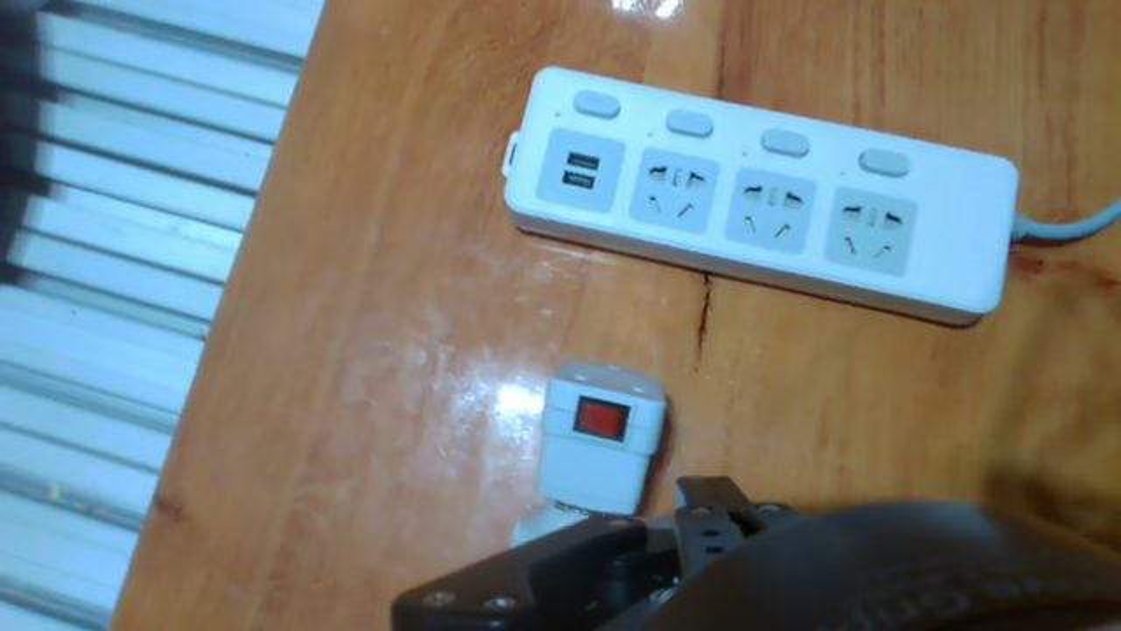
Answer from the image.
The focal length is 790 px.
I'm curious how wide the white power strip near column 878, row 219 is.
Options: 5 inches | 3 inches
3 inches
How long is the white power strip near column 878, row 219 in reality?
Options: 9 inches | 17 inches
9 inches
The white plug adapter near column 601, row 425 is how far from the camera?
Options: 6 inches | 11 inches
11 inches
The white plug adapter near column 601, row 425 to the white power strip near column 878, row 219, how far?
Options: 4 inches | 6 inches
6 inches
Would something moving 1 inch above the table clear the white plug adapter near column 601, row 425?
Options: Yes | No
No
